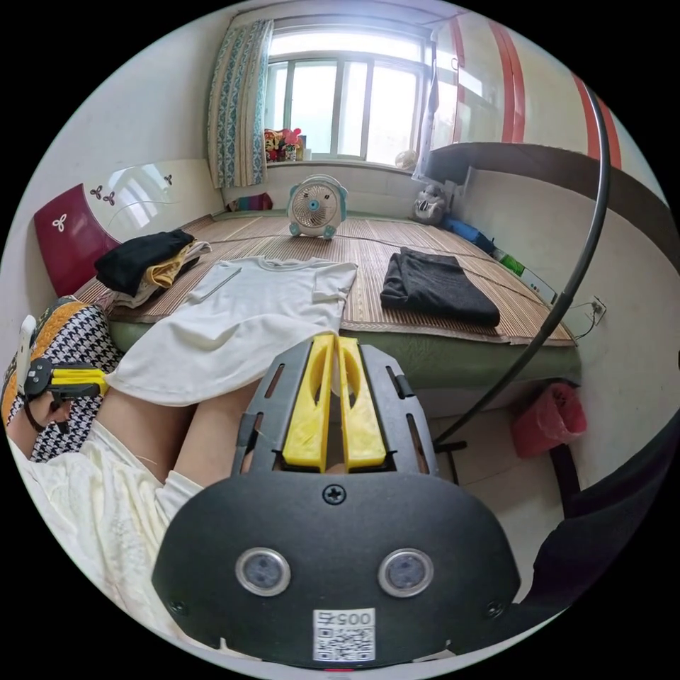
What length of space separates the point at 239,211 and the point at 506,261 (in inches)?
92.19

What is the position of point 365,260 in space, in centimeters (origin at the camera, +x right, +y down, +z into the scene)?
(8.8, -30.9, 71.1)

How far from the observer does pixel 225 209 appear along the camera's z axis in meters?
1.537

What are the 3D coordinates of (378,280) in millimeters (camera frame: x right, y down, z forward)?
(112, -191, 597)

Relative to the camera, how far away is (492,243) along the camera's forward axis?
1.109 m

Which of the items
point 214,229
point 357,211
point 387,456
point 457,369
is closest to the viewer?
point 387,456

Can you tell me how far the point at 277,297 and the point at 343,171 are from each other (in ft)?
5.554

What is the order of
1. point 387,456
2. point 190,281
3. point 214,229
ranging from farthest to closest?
point 214,229, point 190,281, point 387,456

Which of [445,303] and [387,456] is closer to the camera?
[387,456]

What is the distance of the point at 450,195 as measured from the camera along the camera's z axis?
141.4 centimetres

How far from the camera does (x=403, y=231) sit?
117.0cm

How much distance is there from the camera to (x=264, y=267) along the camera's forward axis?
621 millimetres

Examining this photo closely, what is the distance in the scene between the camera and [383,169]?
1.385 m

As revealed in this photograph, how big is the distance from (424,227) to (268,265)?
133.1 cm

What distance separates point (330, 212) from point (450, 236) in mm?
947

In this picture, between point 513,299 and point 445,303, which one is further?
point 513,299

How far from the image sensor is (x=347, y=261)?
69.6cm

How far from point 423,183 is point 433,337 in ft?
6.126

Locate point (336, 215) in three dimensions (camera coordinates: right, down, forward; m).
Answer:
(-0.031, -0.598, 0.831)

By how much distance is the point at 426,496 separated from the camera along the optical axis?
4.2 centimetres

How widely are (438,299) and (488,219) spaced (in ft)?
4.693

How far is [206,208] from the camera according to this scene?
1.260m
